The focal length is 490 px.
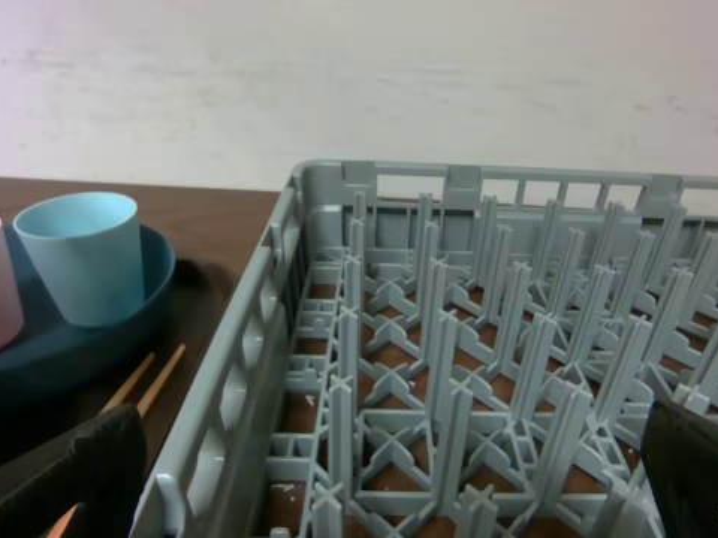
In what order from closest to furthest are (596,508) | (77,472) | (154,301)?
(77,472) → (596,508) → (154,301)

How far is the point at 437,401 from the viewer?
0.285 meters

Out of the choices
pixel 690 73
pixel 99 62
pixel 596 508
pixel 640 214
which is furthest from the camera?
pixel 99 62

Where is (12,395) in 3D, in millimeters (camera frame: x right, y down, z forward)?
(-200, 73, 296)

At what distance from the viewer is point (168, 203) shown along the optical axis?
0.586m

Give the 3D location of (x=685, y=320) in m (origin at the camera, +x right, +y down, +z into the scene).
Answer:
(0.275, 0.043, 0.385)

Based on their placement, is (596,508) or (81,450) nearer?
(81,450)

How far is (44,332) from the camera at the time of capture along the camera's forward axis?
0.367 meters

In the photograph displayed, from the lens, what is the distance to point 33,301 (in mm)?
398

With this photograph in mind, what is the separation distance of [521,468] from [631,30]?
465 mm

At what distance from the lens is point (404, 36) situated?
20.07 inches

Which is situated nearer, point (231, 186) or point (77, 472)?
point (77, 472)

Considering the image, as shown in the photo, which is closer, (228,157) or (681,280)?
(681,280)

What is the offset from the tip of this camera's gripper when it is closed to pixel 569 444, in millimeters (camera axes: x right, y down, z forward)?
(95, 51, 134)

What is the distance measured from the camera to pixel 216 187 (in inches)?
24.71

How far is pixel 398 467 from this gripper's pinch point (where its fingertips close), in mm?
189

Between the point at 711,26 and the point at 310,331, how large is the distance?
0.509 metres

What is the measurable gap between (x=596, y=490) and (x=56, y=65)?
0.664 meters

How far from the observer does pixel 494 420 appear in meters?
0.287

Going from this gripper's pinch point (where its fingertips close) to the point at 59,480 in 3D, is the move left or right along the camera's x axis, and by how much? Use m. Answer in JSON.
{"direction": "left", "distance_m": 0.049}

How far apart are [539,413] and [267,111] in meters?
0.444

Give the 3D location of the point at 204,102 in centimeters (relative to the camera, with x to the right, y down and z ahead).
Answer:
(-17.6, -19.2, 57.1)

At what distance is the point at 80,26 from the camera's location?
0.542 meters

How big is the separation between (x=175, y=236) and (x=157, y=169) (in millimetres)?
153

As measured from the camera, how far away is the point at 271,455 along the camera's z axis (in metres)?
0.275

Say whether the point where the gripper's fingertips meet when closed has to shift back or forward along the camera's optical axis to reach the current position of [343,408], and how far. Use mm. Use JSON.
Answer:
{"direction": "forward", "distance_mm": 137}

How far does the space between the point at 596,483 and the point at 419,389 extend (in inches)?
4.61
